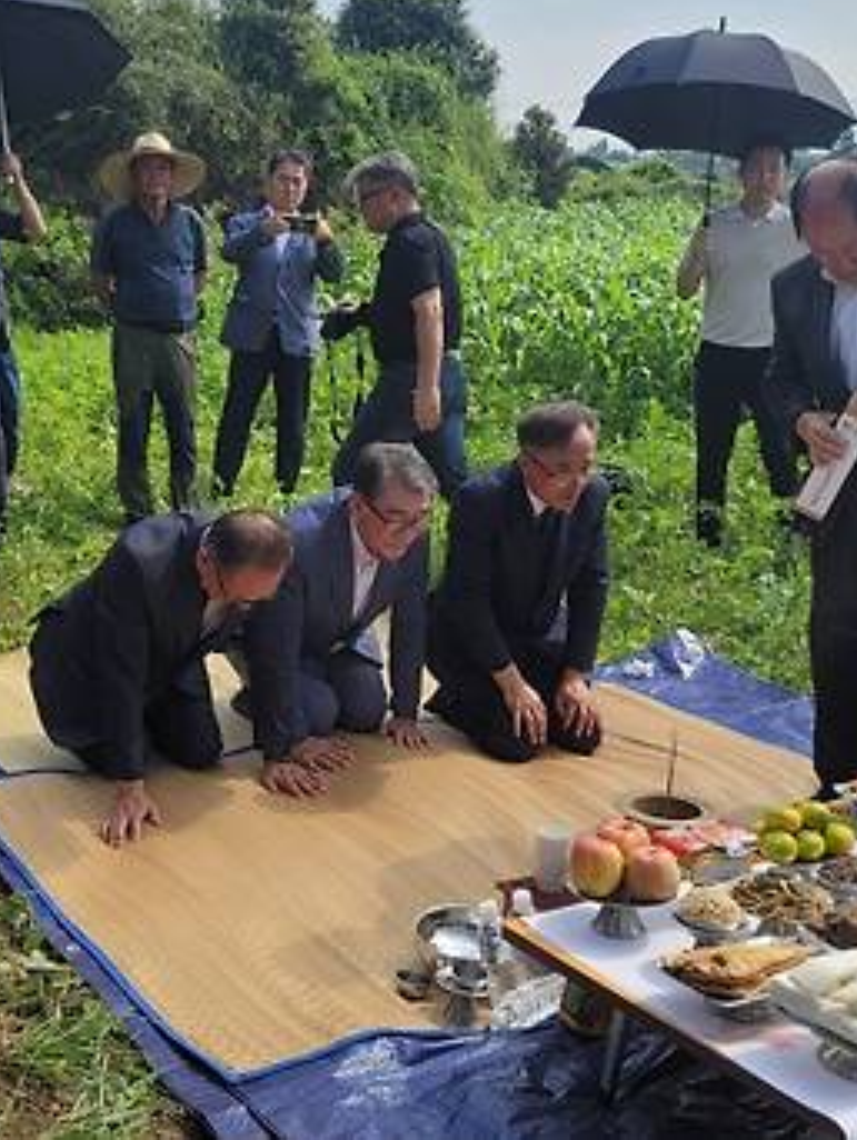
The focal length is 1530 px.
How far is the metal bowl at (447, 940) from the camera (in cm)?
332.4
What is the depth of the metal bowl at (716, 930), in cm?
254.3
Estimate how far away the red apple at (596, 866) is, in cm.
268.9
